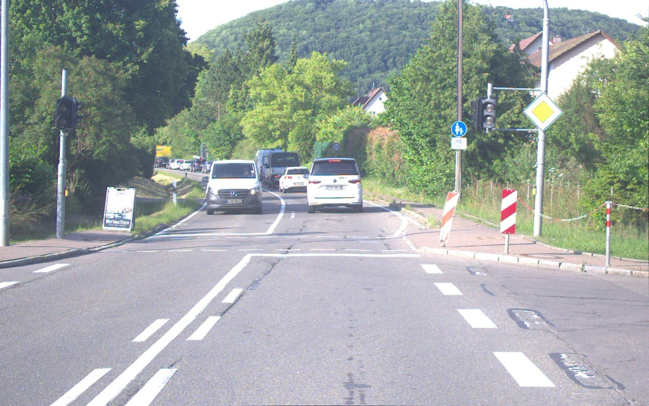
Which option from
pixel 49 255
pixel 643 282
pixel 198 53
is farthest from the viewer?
pixel 198 53

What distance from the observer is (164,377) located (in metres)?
8.57

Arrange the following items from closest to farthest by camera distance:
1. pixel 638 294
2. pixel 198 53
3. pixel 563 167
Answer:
1. pixel 638 294
2. pixel 563 167
3. pixel 198 53

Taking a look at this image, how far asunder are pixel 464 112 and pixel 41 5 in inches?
1111

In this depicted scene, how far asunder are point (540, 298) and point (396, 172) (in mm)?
51424

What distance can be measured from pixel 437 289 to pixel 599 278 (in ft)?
12.7

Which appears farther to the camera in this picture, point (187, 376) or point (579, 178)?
point (579, 178)

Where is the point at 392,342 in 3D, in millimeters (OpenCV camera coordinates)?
(629, 1281, 10413)

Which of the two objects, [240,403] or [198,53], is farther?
[198,53]

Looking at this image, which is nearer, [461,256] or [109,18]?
[461,256]

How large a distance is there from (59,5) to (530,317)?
53793mm

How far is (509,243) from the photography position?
22915 mm

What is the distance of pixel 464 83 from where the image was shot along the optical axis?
46.3 m

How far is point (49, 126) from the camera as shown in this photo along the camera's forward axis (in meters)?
40.5

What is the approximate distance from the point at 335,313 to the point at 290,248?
33.8 feet

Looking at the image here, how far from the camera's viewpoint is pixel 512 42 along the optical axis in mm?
45550

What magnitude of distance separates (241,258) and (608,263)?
6214 mm

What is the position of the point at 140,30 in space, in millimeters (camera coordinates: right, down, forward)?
(-10037, -9234, 63948)

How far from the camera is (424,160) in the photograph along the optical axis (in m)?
52.5

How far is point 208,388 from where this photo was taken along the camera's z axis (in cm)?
819

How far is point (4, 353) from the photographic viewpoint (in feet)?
32.6

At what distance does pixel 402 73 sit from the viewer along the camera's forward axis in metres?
51.9

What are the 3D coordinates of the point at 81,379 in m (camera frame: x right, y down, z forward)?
(-1.80, 1.34, 8.67)
